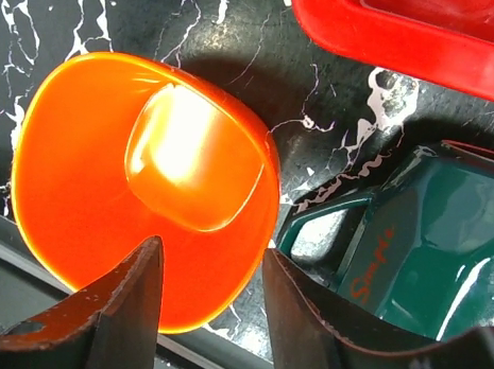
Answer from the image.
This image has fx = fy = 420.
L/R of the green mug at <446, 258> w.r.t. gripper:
right
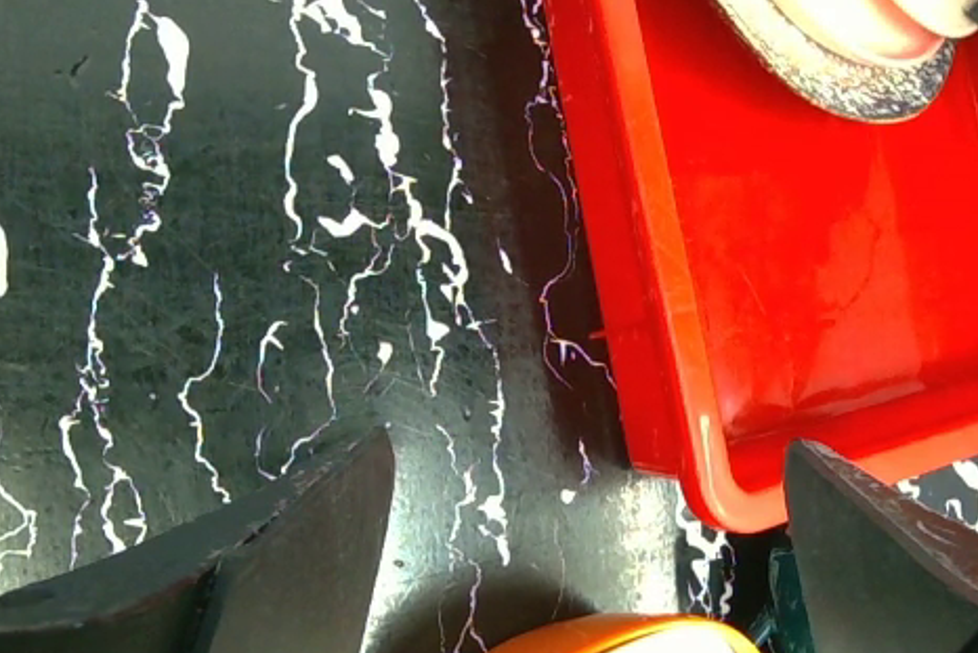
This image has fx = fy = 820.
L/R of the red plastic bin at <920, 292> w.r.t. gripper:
right
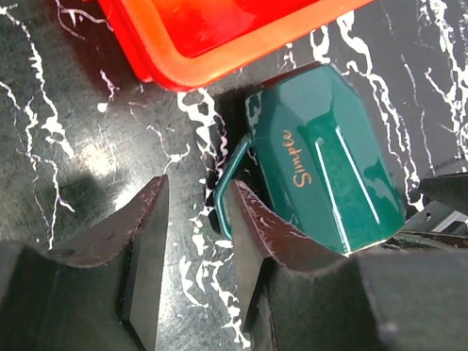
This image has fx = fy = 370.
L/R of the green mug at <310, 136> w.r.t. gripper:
right
